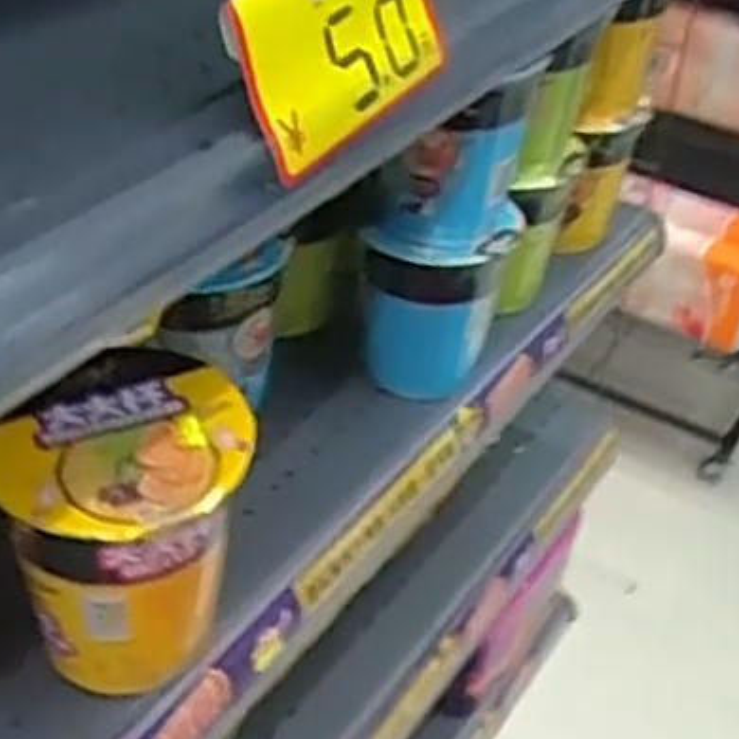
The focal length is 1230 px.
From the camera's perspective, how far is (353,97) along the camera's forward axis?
1.671ft

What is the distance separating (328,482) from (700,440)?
1.453 meters

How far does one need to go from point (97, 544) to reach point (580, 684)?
1.549 meters

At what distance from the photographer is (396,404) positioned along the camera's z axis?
797 mm

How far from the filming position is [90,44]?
1.752 ft

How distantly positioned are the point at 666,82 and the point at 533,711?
3.184ft

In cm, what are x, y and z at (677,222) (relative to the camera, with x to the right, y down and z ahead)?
(49.1, -23.4, 192.9)

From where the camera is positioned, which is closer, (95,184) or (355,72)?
(95,184)

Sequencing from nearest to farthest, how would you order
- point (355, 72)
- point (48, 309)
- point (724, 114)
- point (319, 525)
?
1. point (48, 309)
2. point (355, 72)
3. point (319, 525)
4. point (724, 114)

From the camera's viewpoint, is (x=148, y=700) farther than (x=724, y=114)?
No

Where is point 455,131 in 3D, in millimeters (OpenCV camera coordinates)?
(47, -129, 659)

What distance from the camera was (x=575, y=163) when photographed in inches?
32.74

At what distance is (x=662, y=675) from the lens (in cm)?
197.9

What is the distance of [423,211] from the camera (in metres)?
0.718

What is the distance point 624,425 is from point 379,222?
1.399 metres

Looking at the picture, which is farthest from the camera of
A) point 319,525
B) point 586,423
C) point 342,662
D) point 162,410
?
point 586,423

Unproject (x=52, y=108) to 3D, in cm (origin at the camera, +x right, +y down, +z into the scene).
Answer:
(-12.1, -9.9, 46.9)

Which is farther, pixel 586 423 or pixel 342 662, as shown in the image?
pixel 586 423

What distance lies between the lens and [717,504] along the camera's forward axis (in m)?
2.047

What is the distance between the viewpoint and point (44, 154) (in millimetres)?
443

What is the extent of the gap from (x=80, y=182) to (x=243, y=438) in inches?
6.55

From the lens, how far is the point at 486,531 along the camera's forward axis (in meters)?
1.052

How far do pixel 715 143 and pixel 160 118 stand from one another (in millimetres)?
1508
